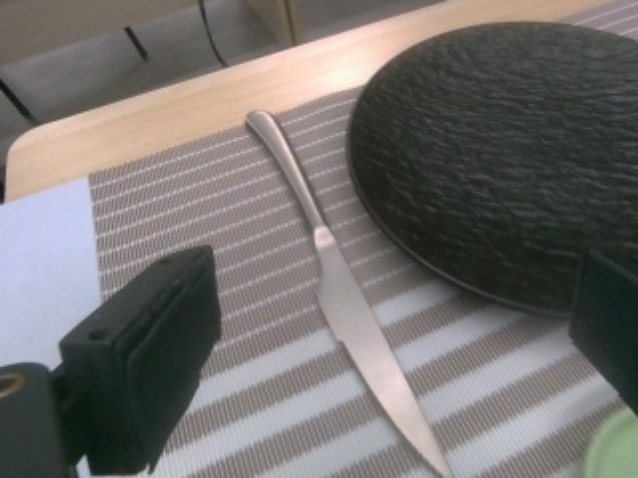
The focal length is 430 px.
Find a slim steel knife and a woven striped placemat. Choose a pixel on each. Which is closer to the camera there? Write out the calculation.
Slim steel knife: at (345, 307), depth: about 20.1 cm
Woven striped placemat: at (284, 419), depth: about 17.6 cm
Comparison: 17.6 < 20.1
Answer: woven striped placemat
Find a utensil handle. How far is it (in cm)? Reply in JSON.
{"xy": [264, 124], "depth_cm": 26.4}
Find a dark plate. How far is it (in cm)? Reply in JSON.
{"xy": [547, 144], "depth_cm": 23.4}
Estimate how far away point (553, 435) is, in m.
0.167
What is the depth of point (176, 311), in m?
0.076
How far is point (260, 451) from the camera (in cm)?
17.0
